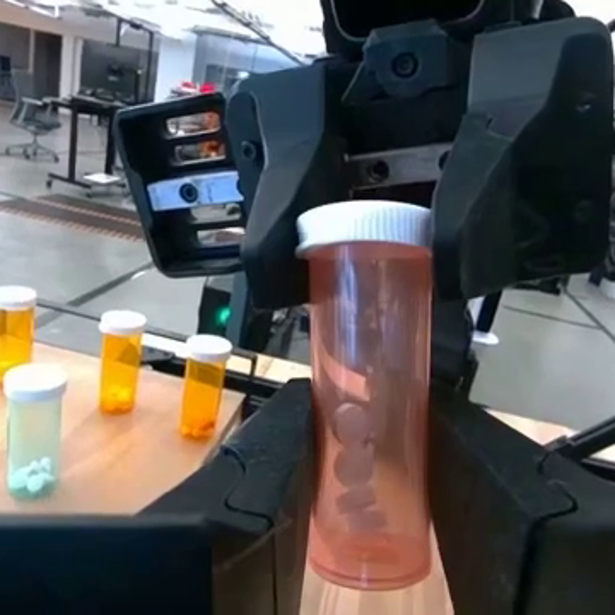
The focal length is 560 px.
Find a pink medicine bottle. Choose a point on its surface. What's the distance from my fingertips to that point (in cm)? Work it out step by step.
Where the fingertips would meet: at (376, 408), depth: about 11.0 cm
Pink medicine bottle: at (364, 238), depth: about 9.6 cm
Forward = object depth - fingertip depth = 9.6 - 11.0 = -1.4 cm
Right of the fingertips: about -0.3 cm
Down from the fingertips: about -3.2 cm
Straight-line distance = sqrt(forward^2 + right^2 + down^2) = sqrt((-1.4)^2 + (-0.3)^2 + (-3.2)^2) = 3.5 cm
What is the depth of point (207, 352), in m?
0.33
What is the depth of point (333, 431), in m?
0.09
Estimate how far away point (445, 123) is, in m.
0.16
